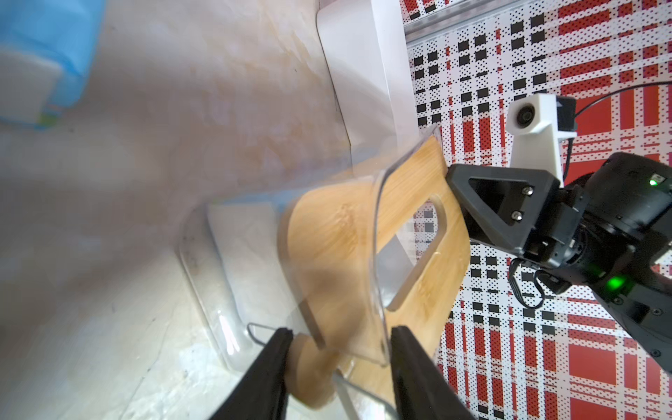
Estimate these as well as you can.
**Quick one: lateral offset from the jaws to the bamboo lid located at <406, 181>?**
4.1 cm right

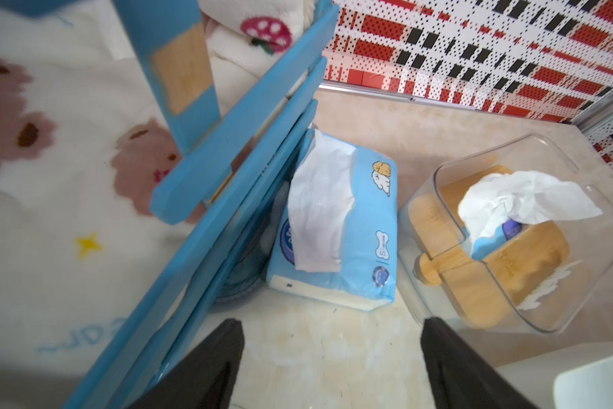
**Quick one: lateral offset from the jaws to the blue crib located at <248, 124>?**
4.0 cm left

